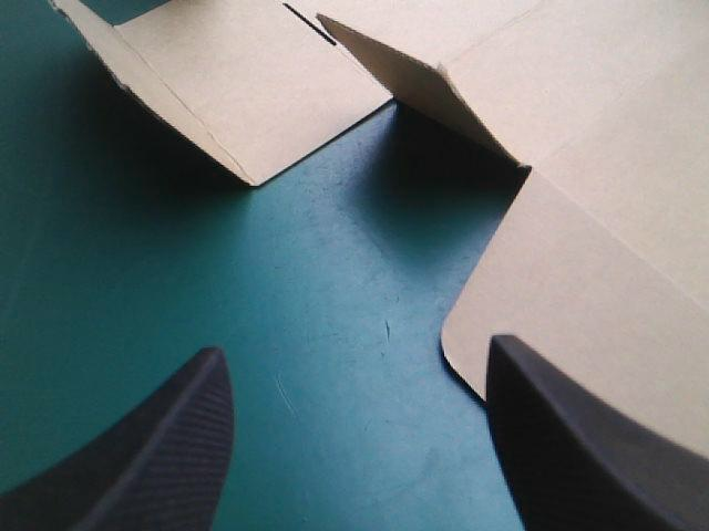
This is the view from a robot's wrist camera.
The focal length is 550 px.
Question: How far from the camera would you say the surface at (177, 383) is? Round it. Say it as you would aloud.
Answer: ten centimetres

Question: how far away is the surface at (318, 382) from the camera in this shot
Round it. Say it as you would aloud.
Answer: twenty-four centimetres

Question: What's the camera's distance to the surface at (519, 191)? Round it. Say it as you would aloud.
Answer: twenty-eight centimetres

